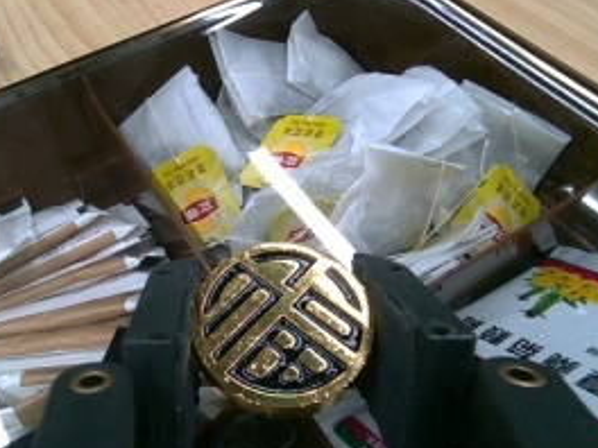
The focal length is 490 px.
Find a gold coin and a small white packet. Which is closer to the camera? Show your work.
Gold coin: pixel (282, 331), depth ~ 8.6 cm
Small white packet: pixel (322, 66), depth ~ 18.7 cm
Compare the depths: 8.6 < 18.7
Answer: gold coin
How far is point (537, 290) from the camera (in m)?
0.145
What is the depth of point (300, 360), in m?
0.083
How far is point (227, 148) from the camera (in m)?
0.167
